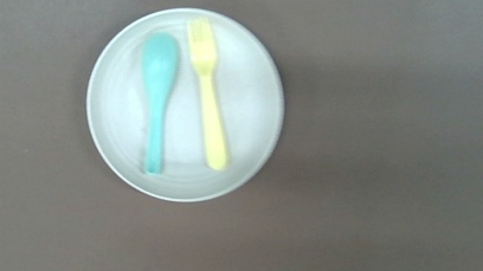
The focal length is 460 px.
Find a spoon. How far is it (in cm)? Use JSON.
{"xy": [156, 99], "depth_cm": 47.5}
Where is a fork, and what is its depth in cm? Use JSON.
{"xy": [208, 97], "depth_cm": 48.2}
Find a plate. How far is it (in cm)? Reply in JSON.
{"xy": [250, 64], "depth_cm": 47.6}
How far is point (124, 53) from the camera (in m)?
0.470
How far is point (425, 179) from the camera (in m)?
0.519
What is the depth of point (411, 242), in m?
0.540
